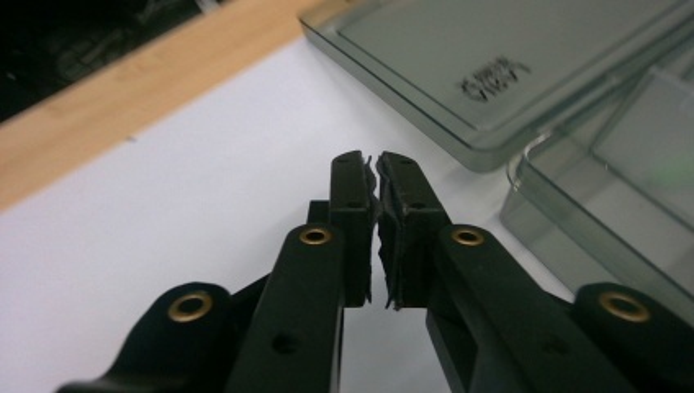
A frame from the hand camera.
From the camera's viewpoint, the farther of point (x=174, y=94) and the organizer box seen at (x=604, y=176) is point (x=174, y=94).
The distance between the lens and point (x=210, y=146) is 17.0 centimeters.
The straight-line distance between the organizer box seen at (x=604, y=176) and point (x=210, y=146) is 16.7 centimeters.
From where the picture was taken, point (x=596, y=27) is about 16.1 centimeters away.
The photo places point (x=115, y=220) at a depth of 15.9 centimeters.
